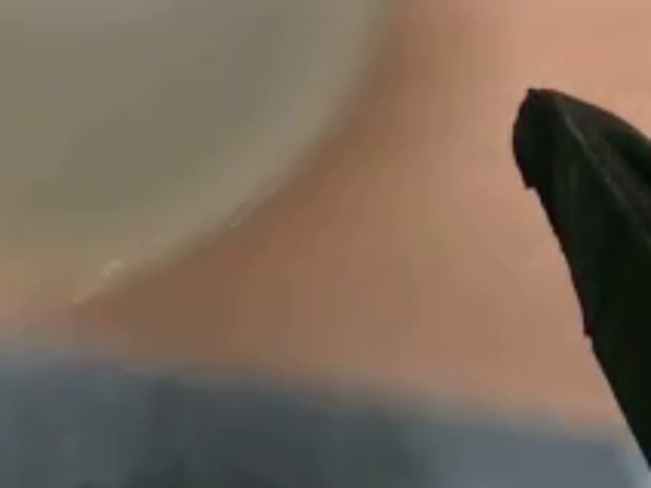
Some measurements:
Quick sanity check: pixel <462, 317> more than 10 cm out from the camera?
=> Yes
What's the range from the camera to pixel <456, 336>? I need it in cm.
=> 19.2 cm
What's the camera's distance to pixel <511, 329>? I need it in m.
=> 0.192 m
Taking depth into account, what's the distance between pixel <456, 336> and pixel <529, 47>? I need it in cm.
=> 5.6 cm
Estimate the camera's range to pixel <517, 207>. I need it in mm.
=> 196 mm
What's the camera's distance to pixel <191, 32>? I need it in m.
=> 0.203 m
